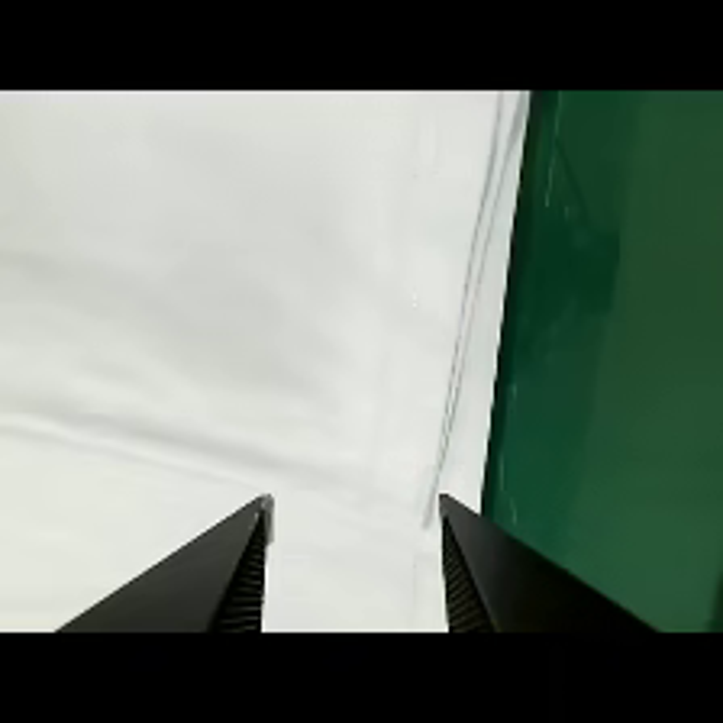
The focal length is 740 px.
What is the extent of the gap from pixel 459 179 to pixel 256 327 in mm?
82

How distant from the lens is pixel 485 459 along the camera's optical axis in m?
0.262

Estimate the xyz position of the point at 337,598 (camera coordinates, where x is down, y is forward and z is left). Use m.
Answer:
(0.080, 0.298, -0.009)

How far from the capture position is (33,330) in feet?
0.880

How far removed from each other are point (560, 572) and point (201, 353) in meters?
0.168

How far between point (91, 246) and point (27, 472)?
0.328 ft

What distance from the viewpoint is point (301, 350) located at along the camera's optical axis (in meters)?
0.256

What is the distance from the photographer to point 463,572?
141 millimetres

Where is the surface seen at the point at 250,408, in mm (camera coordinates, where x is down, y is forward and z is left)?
(2, 268, 23)

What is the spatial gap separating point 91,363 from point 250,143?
0.324ft

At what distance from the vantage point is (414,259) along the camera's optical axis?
9.34 inches

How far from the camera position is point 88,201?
0.246 metres

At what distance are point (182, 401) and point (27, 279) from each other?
0.069 meters

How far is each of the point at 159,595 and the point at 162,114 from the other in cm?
16.9

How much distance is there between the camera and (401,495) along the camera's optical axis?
0.896 ft

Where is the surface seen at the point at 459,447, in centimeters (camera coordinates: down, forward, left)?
(1.6, 26.1, -5.2)

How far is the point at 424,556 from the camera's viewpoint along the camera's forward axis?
0.283 metres

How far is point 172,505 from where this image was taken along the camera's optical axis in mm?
292
